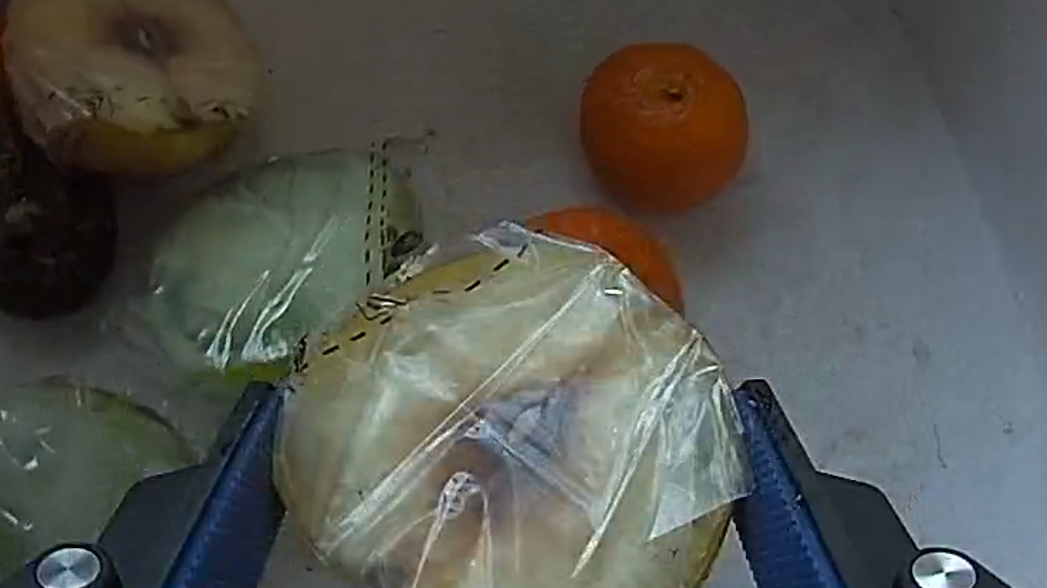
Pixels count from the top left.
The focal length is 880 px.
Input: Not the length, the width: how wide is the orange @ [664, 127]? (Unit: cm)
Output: Approximately 3.9 cm.
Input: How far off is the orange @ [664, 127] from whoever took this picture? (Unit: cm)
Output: Approximately 19.0 cm.
